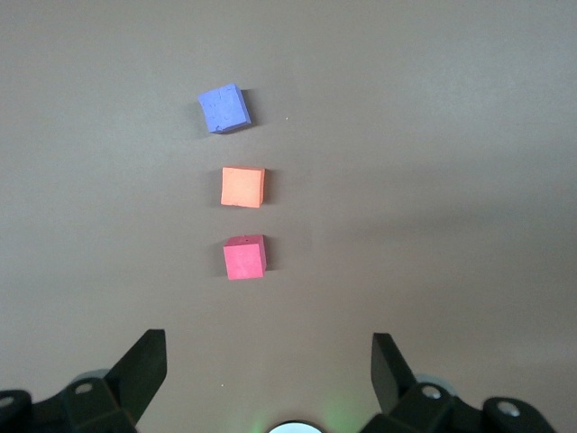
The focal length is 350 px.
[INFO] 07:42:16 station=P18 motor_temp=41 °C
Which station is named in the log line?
P18
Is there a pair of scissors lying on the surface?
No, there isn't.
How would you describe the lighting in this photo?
Soft and somewhat dim, with gentle shadows
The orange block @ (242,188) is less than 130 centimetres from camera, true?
Yes.
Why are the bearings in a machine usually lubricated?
Lubrication reduces friction and wear between the moving parts.
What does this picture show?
Three colored blocks sit in a line on a plain gray surface, with the black fingers of a gripper at the bottom edge.
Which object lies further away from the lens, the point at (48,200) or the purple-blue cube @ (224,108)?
point at (48,200)
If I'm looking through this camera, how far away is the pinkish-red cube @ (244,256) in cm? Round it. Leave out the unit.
58
